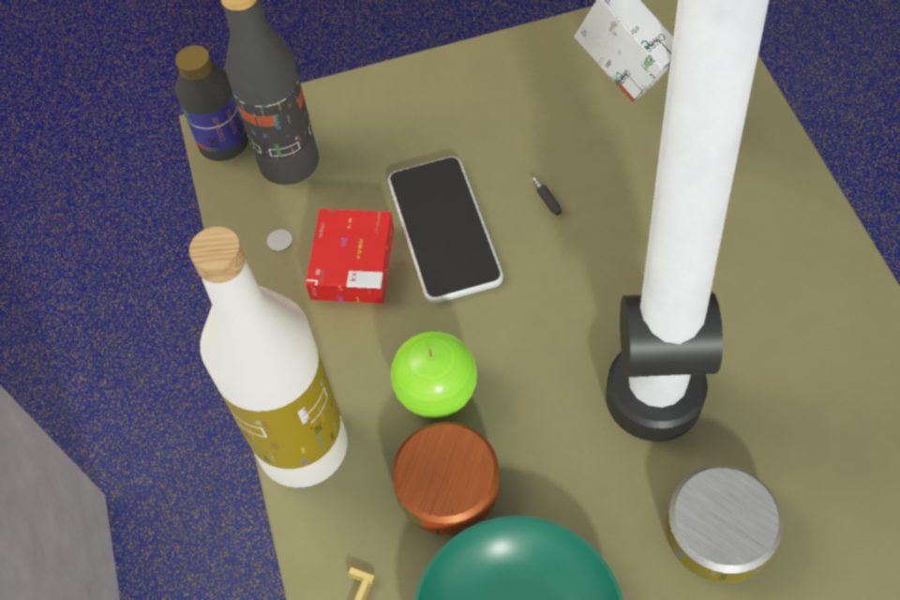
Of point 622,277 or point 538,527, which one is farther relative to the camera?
point 622,277

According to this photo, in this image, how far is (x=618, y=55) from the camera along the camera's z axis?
96.2 cm

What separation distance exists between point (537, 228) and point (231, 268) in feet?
1.369

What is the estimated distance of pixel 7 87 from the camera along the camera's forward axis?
225.7 cm

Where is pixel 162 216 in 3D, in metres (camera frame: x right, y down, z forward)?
(-0.550, -0.161, 2.066)

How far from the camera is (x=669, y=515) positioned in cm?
82.3

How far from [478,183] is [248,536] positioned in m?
0.926

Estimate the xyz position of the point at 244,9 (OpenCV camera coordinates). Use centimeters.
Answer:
(-16.5, -23.3, 86.7)

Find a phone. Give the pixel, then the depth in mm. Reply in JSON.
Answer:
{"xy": [444, 230], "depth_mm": 995}

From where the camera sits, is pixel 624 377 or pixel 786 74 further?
pixel 786 74

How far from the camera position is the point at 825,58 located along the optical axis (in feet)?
7.118

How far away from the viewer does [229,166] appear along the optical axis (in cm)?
105.8

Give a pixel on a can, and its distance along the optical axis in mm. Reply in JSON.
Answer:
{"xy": [724, 523], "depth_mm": 813}

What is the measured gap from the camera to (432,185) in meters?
1.022

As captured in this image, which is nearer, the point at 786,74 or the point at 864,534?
the point at 864,534

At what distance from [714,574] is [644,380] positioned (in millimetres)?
153

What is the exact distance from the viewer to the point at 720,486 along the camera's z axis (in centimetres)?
82.8

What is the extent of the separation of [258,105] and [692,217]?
43.2 centimetres

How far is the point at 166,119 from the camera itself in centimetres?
218.8
